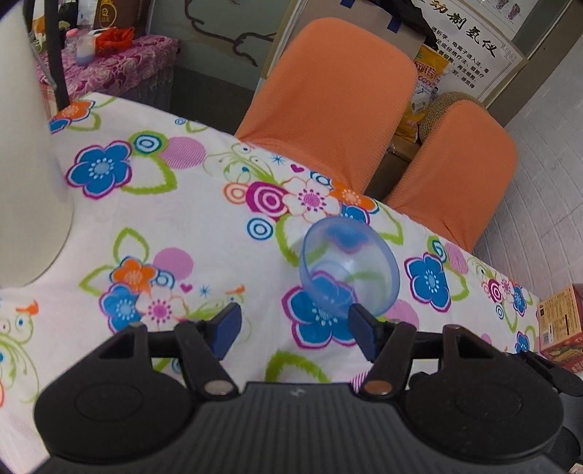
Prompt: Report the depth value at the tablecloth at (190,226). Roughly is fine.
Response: 25 centimetres.

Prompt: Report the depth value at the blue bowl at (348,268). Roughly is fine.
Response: 29 centimetres.

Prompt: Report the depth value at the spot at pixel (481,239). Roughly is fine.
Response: 96 centimetres.

